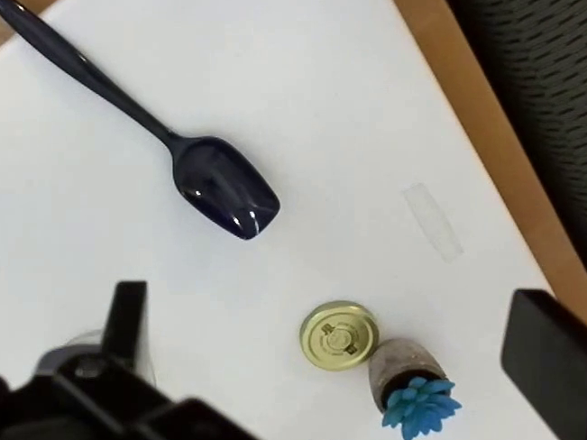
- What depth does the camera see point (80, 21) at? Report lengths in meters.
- 0.448 meters
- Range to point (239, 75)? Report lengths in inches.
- 18.8 inches
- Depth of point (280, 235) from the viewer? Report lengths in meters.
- 0.534 meters
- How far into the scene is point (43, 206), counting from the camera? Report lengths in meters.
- 0.499 meters
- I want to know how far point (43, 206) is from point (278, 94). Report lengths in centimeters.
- 20.1 centimeters
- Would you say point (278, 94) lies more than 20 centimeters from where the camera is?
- yes
